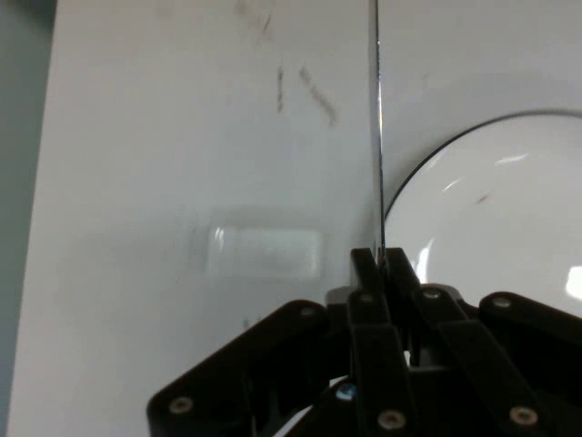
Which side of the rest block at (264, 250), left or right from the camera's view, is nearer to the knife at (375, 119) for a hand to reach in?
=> right
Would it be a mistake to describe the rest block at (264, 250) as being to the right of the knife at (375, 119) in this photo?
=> yes
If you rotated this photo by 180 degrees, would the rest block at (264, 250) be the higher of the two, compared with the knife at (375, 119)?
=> yes
